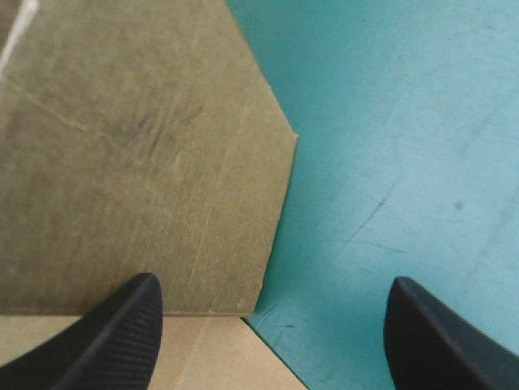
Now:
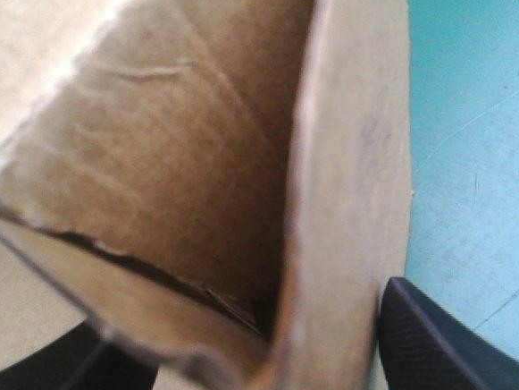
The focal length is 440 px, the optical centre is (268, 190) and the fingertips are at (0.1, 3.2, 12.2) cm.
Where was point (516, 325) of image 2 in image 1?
[384, 226]
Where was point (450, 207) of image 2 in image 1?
[328, 138]
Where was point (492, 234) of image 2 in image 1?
[361, 155]
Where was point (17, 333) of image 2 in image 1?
out of view
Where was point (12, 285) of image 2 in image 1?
out of view
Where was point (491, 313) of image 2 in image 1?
[366, 219]
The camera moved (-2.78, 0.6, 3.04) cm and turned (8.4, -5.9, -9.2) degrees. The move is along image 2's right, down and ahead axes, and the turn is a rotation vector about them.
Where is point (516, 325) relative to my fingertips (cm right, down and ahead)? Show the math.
In image 1: (384, 226)
Lens distortion: small
Corrected for the turn = (384, 226) rotated by (-8.4, 5.9, 9.2) degrees = (425, 318)
Disparity in x = 425 - 516 = -91 px
Pixels from centre = 425 - 268 = 157 px
Depth = (focal length · move right - pixels from centre · move ahead) / disparity = (440 · (-2.78) - 157 · 3.04) / (-91) = (-1223.2 - 477.28) / (-91) = -1700.48 / (-91) = 18.7 cm
Right of the camera = (x - centre x) · depth / focal length = (516 - 268) · 18.7 / 440 = 10.5 cm
Down from the camera = (y - centre y) · depth / focal length = (325 - 190) · 18.7 / 440 = 5.7 cm
Offset = (right, down, depth) - fingertips = (10.5, 5.7, 18.7) - (0.1, 3.2, 12.2) = (10.4, 2.5, 6.5) cm
Between the fingers? no
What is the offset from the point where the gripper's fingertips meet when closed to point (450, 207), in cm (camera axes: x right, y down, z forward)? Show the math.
In image 1: (328, 138)
Lens distortion: small
Corrected for the turn = (328, 138) rotated by (-8.4, 5.9, 9.2) degrees = (377, 216)
Disparity in x = 377 - 450 = -73 px
Pixels from centre = 377 - 268 = 109 px
Depth = (focal length · move right - pixels from centre · move ahead) / disparity = (440 · (-2.78) - 109 · 3.04) / (-73) = (-1223.2 - 331.36) / (-73) = -1554.56 / (-73) = 21.3 cm
Right of the camera = (x - centre x) · depth / focal length = (450 - 268) · 21.3 / 440 = 8.8 cm
Down from the camera = (y - centre y) · depth / focal length = (207 - 190) · 21.3 / 440 = 0.8 cm
Offset = (right, down, depth) - fingertips = (8.8, 0.8, 21.3) - (0.1, 3.2, 12.2) = (8.7, -2.4, 9.1) cm
Between the fingers? no
